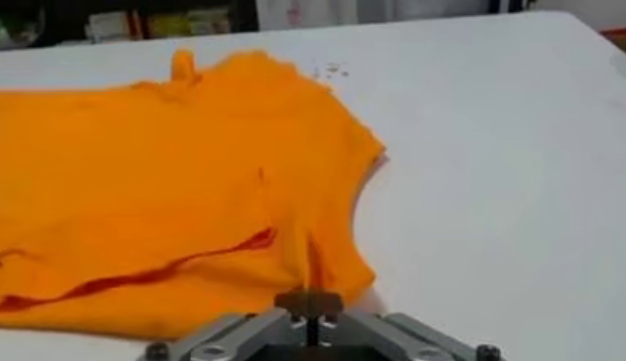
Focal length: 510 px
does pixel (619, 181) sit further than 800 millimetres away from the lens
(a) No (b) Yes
(a) No
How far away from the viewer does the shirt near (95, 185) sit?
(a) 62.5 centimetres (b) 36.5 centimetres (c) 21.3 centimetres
(b) 36.5 centimetres
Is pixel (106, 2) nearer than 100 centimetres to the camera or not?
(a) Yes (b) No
(b) No
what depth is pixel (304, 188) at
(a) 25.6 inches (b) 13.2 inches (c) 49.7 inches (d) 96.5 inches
(b) 13.2 inches
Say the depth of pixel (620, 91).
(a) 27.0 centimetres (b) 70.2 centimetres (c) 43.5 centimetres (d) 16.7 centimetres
(c) 43.5 centimetres
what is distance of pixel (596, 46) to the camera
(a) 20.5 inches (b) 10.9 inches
(a) 20.5 inches
